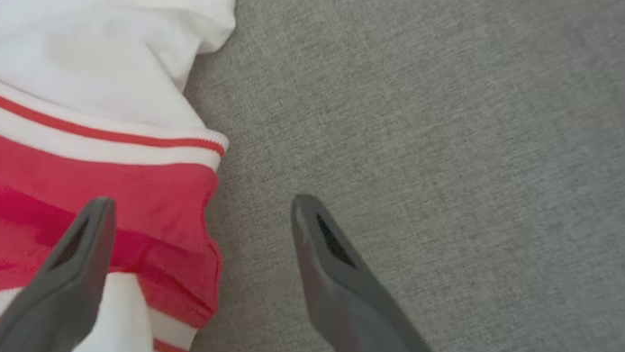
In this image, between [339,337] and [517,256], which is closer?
[339,337]

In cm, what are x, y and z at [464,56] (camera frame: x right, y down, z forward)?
(5.0, -4.0, 16.4)

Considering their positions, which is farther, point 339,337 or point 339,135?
point 339,135

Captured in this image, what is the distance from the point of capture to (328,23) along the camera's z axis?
0.17m

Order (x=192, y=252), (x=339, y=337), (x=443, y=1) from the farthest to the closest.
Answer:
(x=443, y=1)
(x=192, y=252)
(x=339, y=337)

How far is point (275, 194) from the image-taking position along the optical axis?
160 millimetres

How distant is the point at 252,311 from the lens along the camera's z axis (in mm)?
154

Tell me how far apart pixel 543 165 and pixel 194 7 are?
13.2 cm

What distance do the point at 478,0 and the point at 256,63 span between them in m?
0.08

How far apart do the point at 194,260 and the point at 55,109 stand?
0.07 m

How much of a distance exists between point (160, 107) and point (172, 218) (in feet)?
0.13

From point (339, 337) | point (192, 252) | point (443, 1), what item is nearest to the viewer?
point (339, 337)

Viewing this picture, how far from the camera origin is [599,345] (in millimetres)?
147

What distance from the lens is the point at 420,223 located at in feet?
0.51

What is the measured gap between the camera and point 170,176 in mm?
142

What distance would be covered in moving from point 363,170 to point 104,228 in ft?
0.30

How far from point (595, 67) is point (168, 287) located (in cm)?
15.7

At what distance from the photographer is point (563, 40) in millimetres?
163

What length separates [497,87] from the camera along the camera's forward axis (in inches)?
6.35

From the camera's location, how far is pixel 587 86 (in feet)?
0.52

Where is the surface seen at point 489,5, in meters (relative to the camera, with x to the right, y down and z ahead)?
(0.059, -0.058, 0.167)

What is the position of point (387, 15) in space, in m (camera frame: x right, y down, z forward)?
(0.026, -0.057, 0.169)

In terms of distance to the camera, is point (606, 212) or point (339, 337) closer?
point (339, 337)
